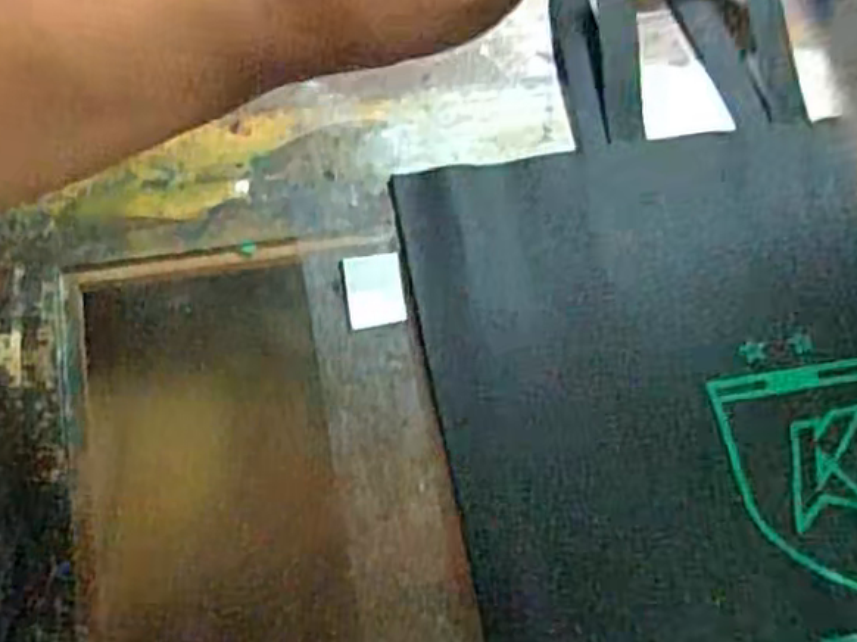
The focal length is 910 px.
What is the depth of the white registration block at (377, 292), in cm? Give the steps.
Edges: (367, 254), (379, 330)
Real span ≈ 4.1 cm
Span in pixels = sqrt((379 - 367)^2 + (330 - 254)^2) = 77 px
Distance from the camera = focal length * real span / span in pixels = 910 * 4.1 / 77 = 48.5 cm
